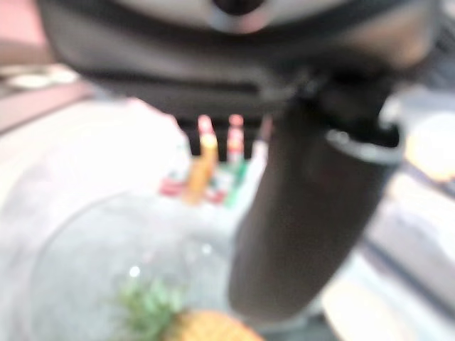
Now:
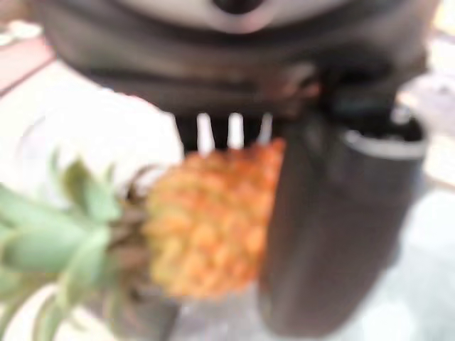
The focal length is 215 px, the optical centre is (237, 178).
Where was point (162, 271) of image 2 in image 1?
out of view
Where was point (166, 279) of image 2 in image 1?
out of view
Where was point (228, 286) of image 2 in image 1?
out of view
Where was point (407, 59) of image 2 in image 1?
on the gripper
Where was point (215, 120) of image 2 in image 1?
on the gripper
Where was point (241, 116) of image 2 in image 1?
on the gripper
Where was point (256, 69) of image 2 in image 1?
on the gripper
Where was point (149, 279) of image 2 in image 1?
out of view
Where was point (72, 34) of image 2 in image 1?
on the gripper
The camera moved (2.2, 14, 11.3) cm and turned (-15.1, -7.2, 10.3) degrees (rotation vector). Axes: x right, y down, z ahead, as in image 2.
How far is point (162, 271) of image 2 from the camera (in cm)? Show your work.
Match in image 1: out of view, so can't triangulate
Depth ≈ 11.2 cm
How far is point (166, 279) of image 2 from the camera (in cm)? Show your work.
Match in image 1: out of view, so can't triangulate
Depth ≈ 11.0 cm
